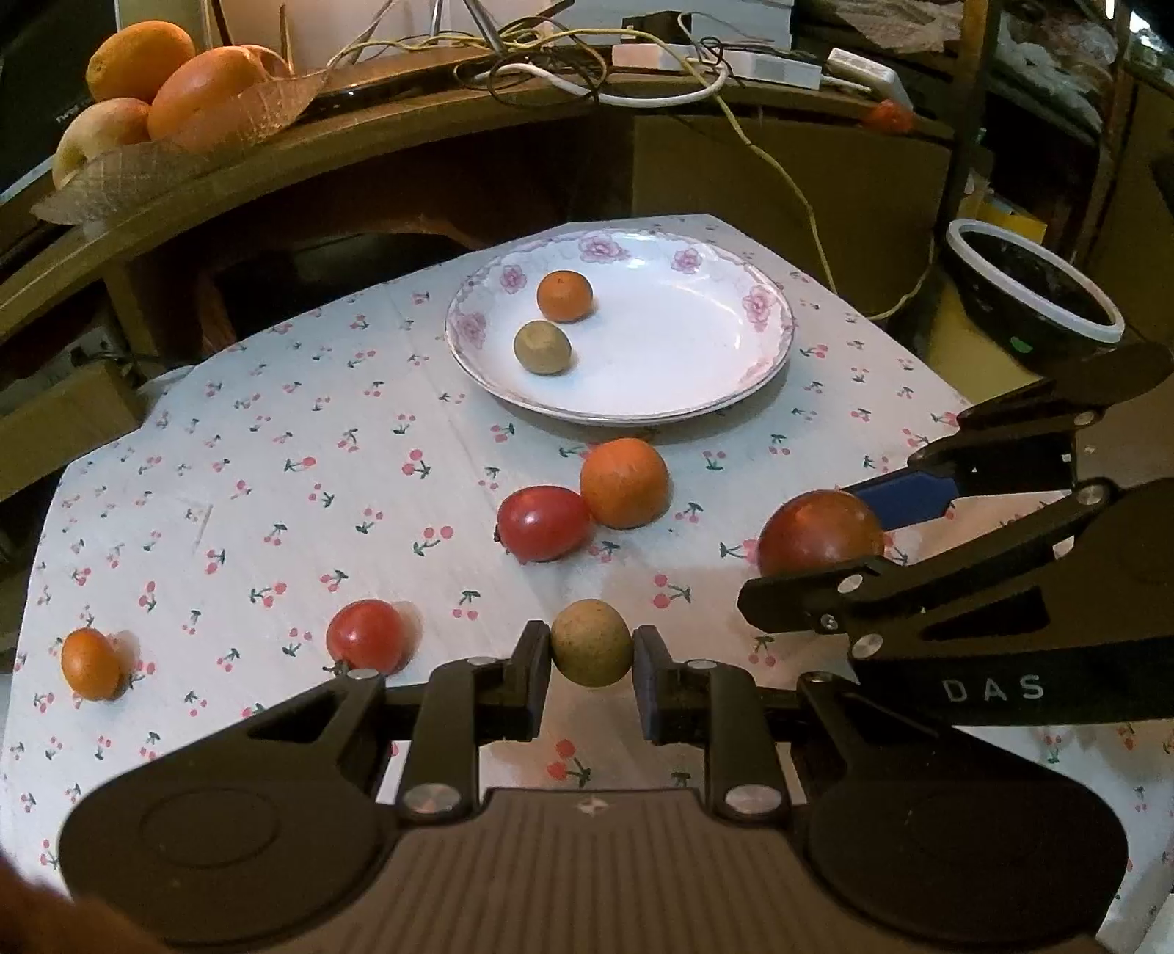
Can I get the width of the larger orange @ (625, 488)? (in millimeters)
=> 34 mm.
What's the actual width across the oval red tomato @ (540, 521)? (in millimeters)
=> 36 mm.
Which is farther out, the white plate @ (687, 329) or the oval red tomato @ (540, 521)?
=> The white plate.
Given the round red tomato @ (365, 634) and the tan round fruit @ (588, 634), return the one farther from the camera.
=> The round red tomato.
